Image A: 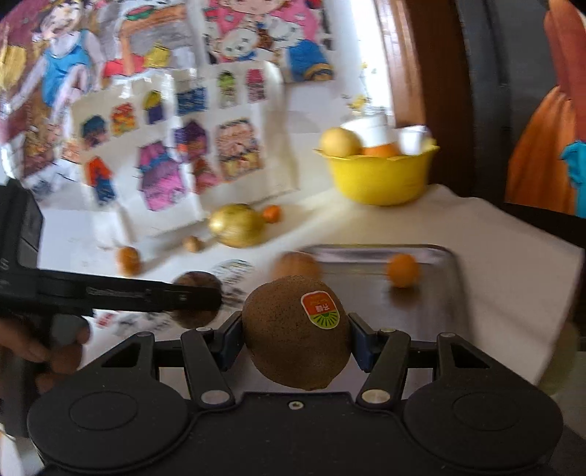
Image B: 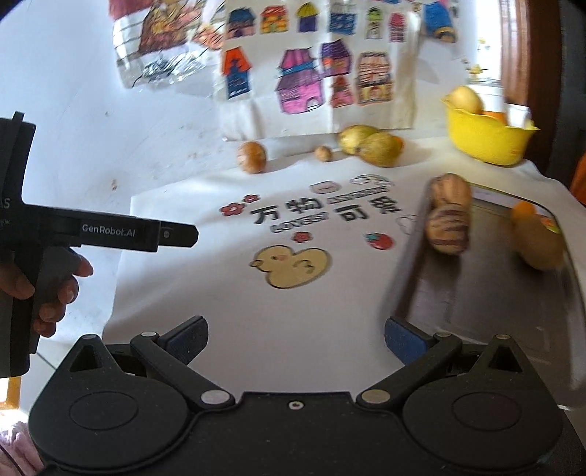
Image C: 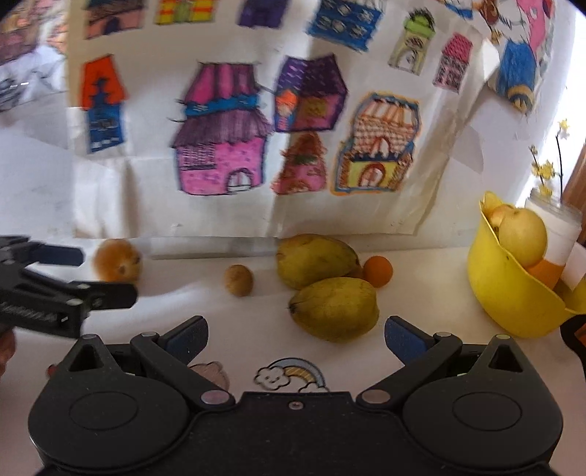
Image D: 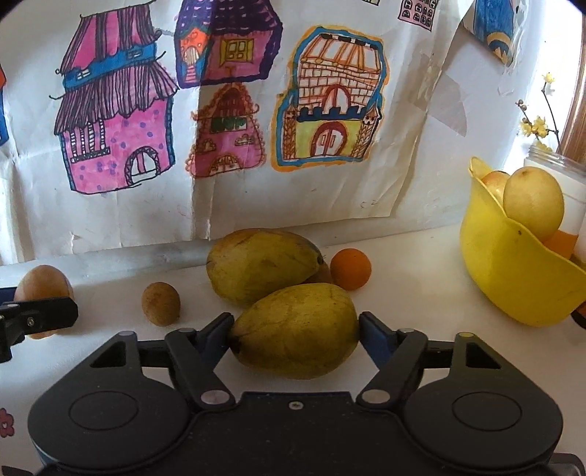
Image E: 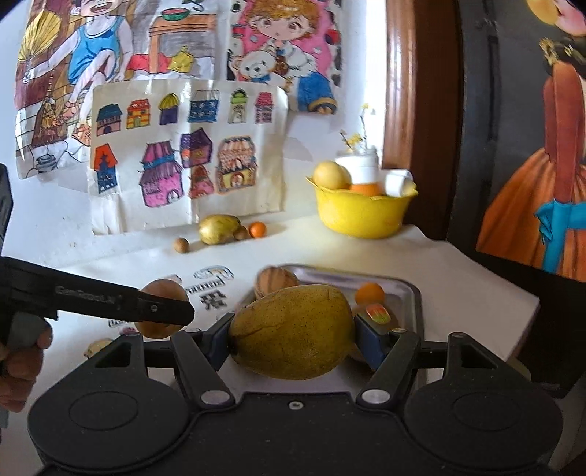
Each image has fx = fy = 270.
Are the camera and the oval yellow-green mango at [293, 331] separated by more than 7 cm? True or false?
True.
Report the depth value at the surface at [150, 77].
Close to 33.4 cm.
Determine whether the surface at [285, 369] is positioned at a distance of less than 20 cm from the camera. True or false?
True.
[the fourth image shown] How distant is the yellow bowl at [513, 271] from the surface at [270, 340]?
approx 20.3 cm
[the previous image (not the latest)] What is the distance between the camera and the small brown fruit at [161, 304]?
Close to 15.5 cm.
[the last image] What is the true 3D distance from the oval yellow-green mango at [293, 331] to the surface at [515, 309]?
Looks like 37.6 cm.
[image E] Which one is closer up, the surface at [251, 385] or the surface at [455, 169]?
The surface at [251, 385], it seems.
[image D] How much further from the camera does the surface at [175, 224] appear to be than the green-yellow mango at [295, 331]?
Roughly 5.4 cm farther from the camera.
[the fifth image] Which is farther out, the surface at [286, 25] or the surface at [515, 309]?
It would be the surface at [286, 25].
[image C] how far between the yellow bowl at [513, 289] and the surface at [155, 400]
My estimate is 30.1 cm.
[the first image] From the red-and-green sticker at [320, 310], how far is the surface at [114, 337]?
Around 28.3 cm, point to point.
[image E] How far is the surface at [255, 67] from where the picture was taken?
Roughly 41.9 cm from the viewpoint.
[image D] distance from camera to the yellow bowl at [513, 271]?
The camera is 17.6 cm from the yellow bowl at [513, 271].
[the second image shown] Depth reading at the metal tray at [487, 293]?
About 20.1 cm from the camera.
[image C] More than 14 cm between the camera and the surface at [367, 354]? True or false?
True.
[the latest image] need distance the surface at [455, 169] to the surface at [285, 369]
My estimate is 72.3 cm.
